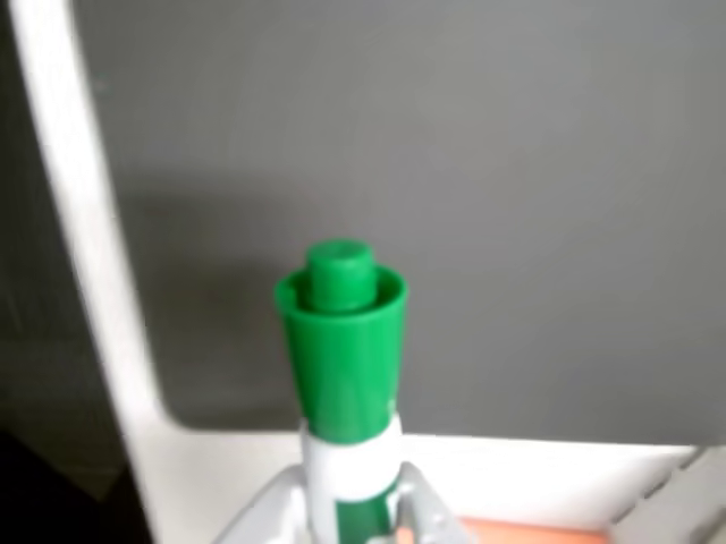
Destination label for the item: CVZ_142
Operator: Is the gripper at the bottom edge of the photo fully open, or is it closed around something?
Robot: The gripper appears to be closed around an object.
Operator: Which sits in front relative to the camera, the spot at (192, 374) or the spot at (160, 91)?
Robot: the spot at (160, 91)
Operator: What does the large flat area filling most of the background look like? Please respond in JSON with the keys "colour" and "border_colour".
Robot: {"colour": "grey", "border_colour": "white"}
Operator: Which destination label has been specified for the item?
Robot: The specified destination label is CVZ_142.
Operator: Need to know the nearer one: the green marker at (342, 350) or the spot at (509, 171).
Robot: the green marker
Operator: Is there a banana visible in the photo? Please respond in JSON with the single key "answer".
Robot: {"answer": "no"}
